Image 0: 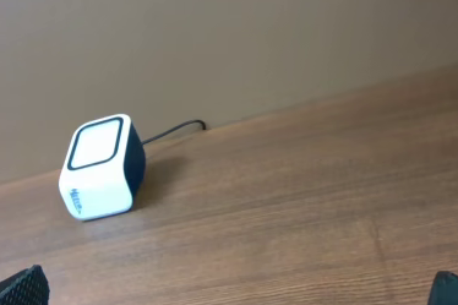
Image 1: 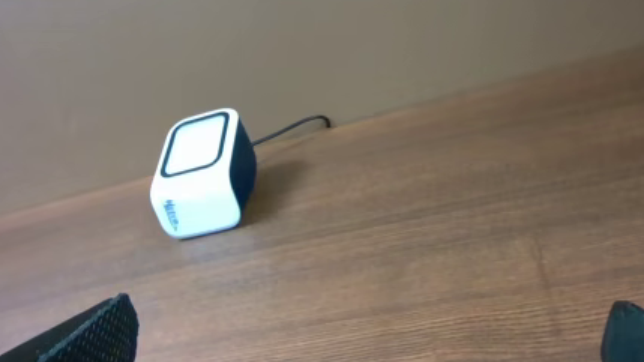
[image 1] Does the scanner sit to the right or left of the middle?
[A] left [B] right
A
